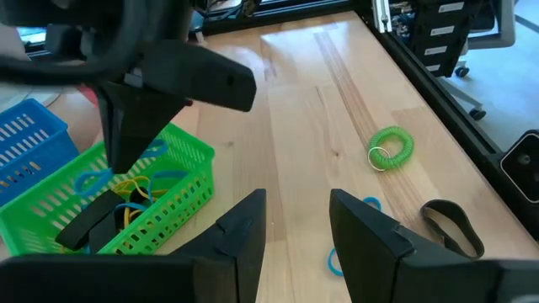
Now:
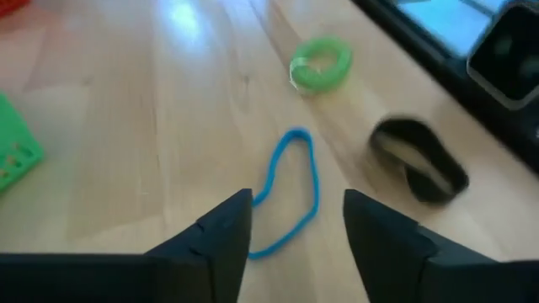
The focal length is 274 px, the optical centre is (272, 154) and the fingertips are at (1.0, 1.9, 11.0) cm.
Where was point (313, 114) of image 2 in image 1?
[383, 185]
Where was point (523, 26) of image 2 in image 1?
[536, 149]
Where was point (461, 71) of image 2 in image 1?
[498, 167]
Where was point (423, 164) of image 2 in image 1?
[456, 235]
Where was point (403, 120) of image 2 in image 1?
[445, 203]
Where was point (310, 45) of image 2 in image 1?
[383, 133]
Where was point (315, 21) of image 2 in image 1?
[387, 109]
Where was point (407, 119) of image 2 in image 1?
[449, 201]
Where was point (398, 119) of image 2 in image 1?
[442, 202]
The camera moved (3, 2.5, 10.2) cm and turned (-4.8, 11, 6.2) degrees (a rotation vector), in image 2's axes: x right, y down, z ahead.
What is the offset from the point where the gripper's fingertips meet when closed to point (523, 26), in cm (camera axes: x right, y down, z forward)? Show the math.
Same point in image 1: (536, 149)
Lens distortion: small
Without the rotation = (536, 149) rotated by (4.8, -11, -6.2) degrees = (448, 106)
Shift in y = 106 - 26 = 80 px
Pixels from centre = 106 - 154 = -48 px
Depth = (focal length * move down - pixels from centre * move ahead) / shift = (274 * 2.5 - (-48) * 10.2) / 80 = (685 - (-489.6)) / 80 = 1174.6 / 80 = 14.7 cm
Right of the camera: about 13.6 cm
Down from the camera: about -7.0 cm
From the fingertips = (right, down, depth) - fingertips = (13.6, -7.0, 14.7) - (1.0, 1.9, 11.0) = (12.6, -8.9, 3.7) cm
Is that point where the fingertips would close? no
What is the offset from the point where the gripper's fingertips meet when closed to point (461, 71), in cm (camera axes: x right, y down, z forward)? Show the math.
Same point in image 1: (498, 167)
Lens distortion: small
Without the rotation = (498, 167) rotated by (4.8, -11, -6.2) degrees = (420, 125)
Shift in y = 125 - 71 = 54 px
Pixels from centre = 125 - 154 = -29 px
Depth = (focal length * move down - pixels from centre * move ahead) / shift = (274 * 2.5 - (-29) * 10.2) / 54 = (685 - (-295.8)) / 54 = 980.8 / 54 = 18.2 cm
Right of the camera: about 12.8 cm
Down from the camera: about -5.6 cm
From the fingertips = (right, down, depth) - fingertips = (12.8, -5.6, 18.2) - (1.0, 1.9, 11.0) = (11.8, -7.5, 7.2) cm
Is that point where the fingertips would close? no
